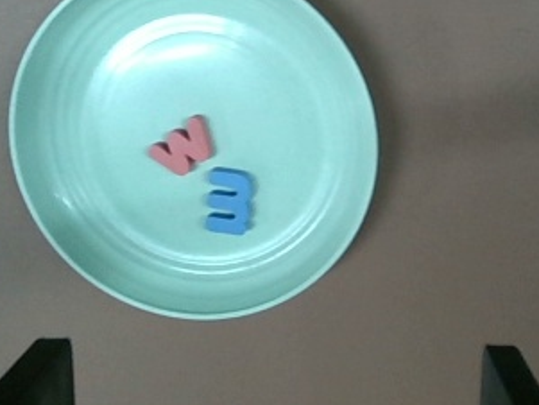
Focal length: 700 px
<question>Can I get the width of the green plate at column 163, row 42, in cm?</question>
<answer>approximately 20 centimetres</answer>
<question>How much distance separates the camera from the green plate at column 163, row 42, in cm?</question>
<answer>approximately 38 centimetres</answer>
